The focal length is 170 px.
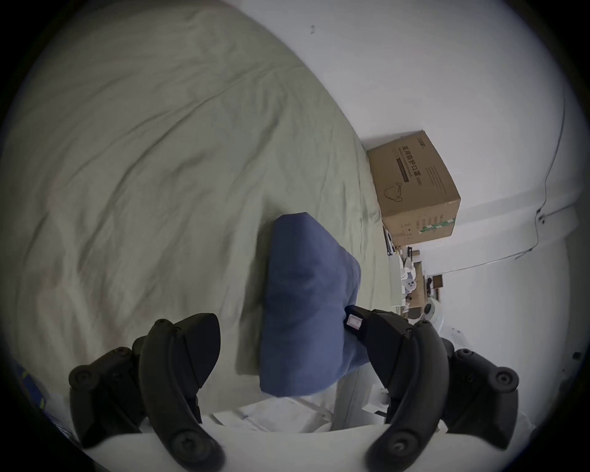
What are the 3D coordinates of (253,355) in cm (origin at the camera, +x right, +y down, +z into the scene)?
(-4.3, 12.0, 14.7)

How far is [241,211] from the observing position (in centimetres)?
17.6

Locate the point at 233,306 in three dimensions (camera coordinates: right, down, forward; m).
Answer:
(-0.057, 0.064, 0.146)

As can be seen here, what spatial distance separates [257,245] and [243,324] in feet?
0.270

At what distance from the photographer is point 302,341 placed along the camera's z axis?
143mm

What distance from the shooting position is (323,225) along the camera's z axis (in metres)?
0.312

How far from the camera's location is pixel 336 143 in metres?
0.516

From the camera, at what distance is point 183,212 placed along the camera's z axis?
0.413 feet

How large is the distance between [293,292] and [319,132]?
16.84 inches

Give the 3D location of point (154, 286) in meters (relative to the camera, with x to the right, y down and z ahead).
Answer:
(-0.102, 0.036, 0.097)

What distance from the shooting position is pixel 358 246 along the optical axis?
452 mm

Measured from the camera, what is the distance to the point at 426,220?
87.1 cm

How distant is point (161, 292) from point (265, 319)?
0.332 ft

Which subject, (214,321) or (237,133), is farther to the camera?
(237,133)

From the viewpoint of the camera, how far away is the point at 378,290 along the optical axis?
22.24 inches

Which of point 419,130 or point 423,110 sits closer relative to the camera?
point 423,110

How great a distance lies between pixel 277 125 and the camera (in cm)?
26.5

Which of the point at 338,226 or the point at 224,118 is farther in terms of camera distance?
the point at 338,226

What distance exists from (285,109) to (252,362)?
1.389 feet

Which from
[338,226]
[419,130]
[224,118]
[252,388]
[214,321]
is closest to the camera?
[214,321]

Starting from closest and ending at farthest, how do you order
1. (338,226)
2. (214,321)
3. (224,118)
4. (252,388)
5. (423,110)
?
1. (214,321)
2. (252,388)
3. (224,118)
4. (338,226)
5. (423,110)

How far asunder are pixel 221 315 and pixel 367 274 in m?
0.436

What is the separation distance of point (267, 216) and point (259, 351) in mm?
152
